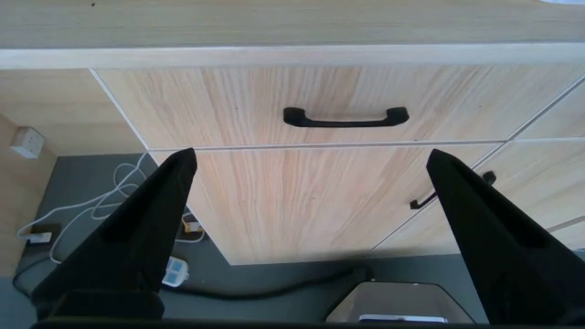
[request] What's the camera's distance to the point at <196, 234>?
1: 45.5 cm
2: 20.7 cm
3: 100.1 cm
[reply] 3
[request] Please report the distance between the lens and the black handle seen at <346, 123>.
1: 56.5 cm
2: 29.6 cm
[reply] 2
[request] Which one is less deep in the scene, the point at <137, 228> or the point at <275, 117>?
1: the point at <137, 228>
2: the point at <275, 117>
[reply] 1
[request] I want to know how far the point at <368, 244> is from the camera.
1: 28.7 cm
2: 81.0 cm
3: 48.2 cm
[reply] 2
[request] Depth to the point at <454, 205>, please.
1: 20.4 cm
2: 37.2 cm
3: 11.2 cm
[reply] 3
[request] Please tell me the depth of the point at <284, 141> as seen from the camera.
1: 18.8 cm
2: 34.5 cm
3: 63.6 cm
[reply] 2
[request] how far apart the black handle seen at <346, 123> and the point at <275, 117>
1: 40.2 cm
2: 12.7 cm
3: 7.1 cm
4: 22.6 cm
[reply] 3
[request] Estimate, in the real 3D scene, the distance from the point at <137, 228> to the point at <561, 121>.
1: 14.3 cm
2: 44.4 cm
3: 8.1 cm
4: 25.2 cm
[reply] 2
